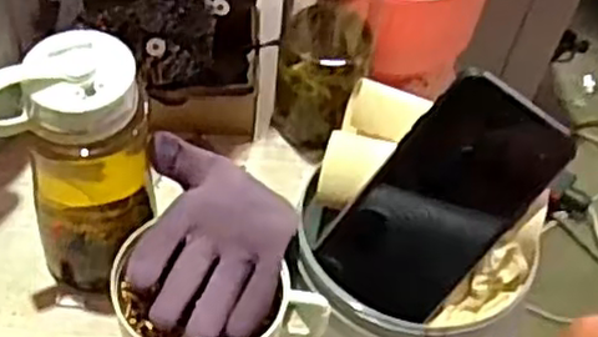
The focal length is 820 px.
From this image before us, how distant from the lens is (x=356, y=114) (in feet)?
1.942

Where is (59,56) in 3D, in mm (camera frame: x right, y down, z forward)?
(-138, -64, 456)

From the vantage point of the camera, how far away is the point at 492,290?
557 millimetres

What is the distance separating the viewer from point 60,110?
438 mm

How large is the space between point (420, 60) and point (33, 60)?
0.370 m

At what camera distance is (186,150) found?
54.2cm

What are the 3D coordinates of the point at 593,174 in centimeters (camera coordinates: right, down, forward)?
(52.2, 0.9, 159.6)

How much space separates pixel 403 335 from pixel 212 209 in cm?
14.4

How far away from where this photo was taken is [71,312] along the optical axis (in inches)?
22.06

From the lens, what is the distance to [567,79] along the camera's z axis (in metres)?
1.793

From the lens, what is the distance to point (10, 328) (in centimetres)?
54.8

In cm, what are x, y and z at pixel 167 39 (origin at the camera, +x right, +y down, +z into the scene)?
(-10.4, -10.2, 63.8)

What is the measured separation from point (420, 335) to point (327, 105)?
19.8 cm

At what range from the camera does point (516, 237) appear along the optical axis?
1.793ft

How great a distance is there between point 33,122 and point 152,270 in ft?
0.375

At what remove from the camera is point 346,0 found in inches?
22.88
